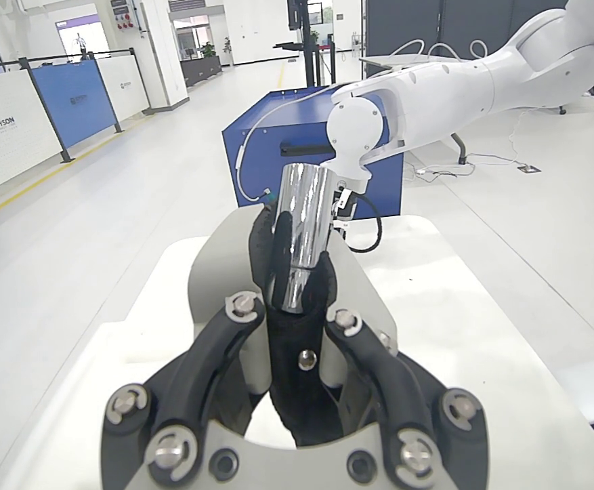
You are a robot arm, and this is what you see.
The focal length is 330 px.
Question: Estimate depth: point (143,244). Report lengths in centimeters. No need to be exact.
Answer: 200 cm

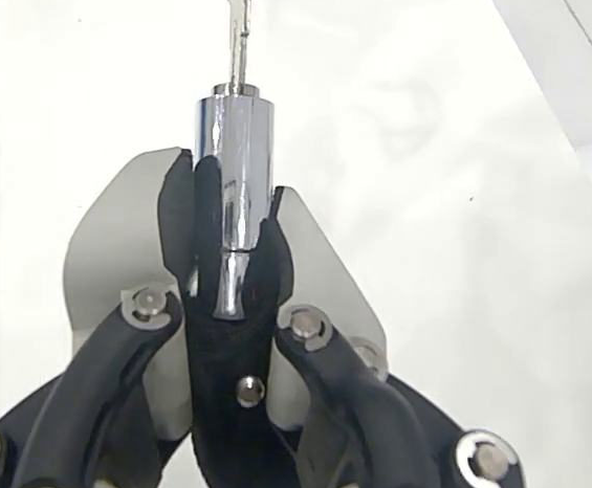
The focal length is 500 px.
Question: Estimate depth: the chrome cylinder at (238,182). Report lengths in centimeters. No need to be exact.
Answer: 11 cm

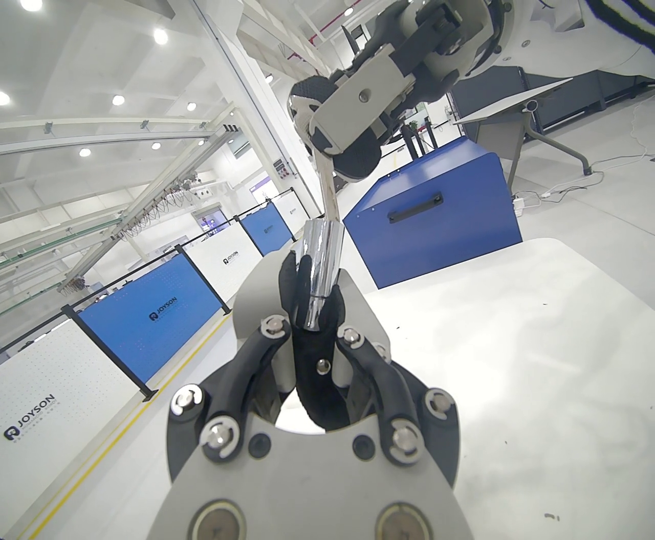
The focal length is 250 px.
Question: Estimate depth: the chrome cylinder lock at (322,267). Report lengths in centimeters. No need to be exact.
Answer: 12 cm

